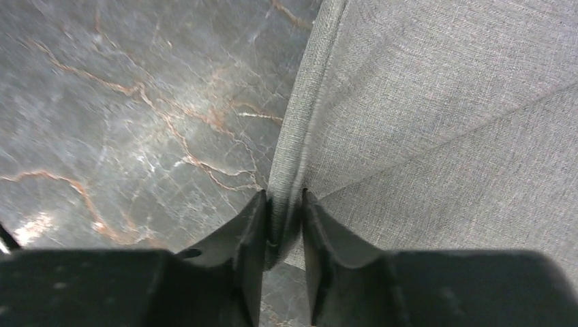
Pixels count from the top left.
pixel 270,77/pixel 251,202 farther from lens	pixel 270,77
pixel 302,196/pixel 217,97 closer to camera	pixel 302,196
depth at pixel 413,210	170 mm
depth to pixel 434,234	171 mm
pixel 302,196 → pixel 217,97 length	74 mm
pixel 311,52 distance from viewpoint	148 mm
